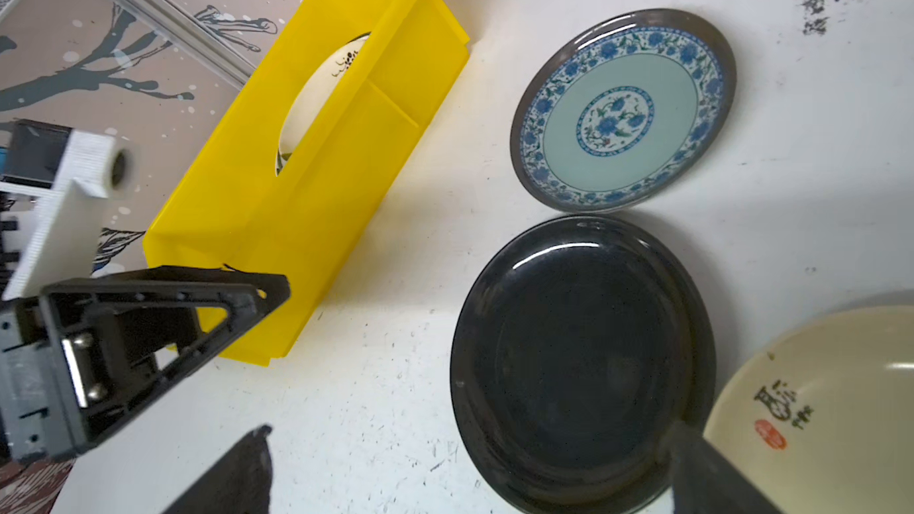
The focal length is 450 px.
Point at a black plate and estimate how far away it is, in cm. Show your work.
Pixel: (581, 364)
Endpoints: (462, 308), (687, 425)
Size in pixels = √((687 − 462)² + (425 − 308)²) = 254 px
True size ≈ 14.4 cm
Depth = focal length × true size / size in pixels = 450 × 14.4 / 254 = 25.5 cm
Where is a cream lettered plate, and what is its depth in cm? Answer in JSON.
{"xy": [910, 445], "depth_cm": 16.6}
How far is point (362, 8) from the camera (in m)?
0.524
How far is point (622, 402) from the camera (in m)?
0.224
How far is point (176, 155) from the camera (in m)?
0.782
